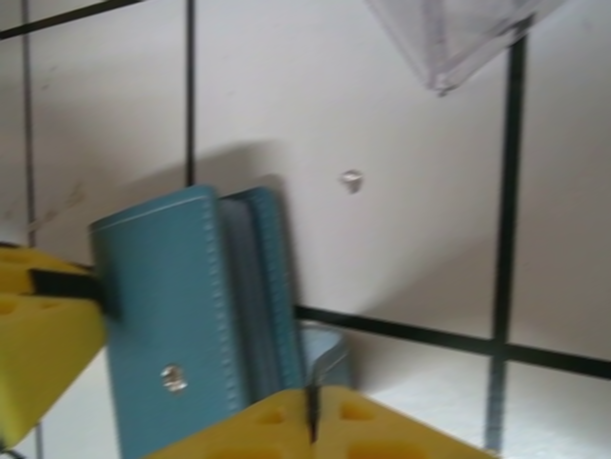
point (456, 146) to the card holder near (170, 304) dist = 0.088 m
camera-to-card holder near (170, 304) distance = 0.143 m
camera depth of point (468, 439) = 0.121 m
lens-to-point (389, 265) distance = 0.129 m
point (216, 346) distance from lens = 0.131 m
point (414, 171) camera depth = 0.124 m
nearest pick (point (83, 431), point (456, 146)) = point (456, 146)
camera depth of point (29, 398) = 0.131 m
